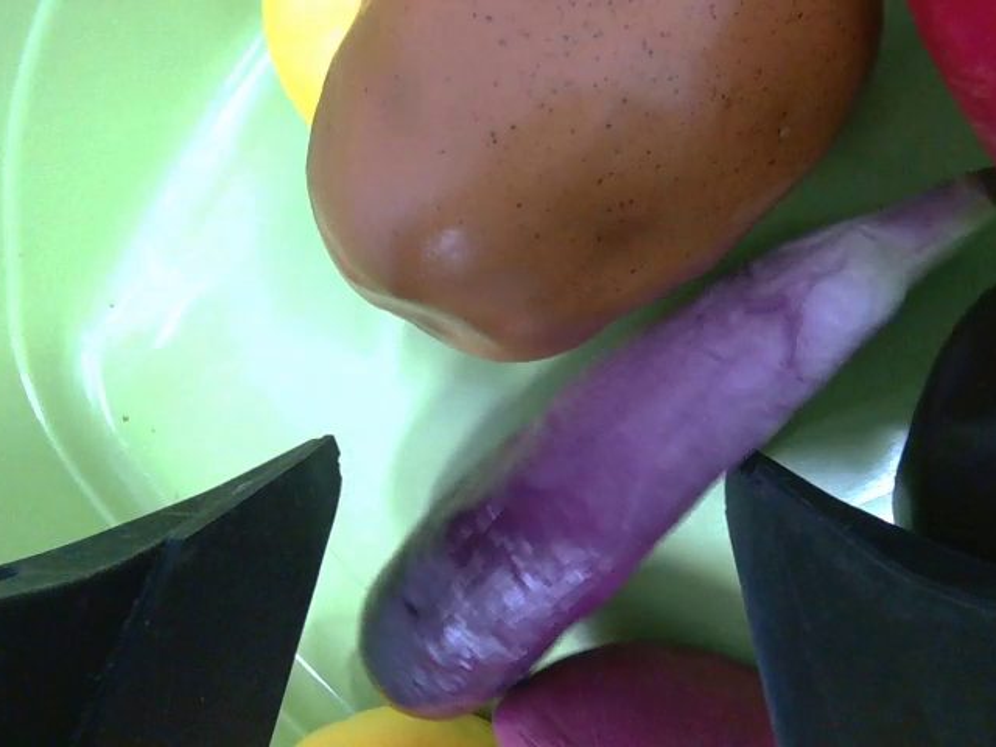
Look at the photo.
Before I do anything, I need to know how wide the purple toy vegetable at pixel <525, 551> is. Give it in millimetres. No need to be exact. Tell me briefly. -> Just about 29 mm.
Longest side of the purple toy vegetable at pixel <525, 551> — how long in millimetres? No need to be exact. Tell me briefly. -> I'd guess 139 mm.
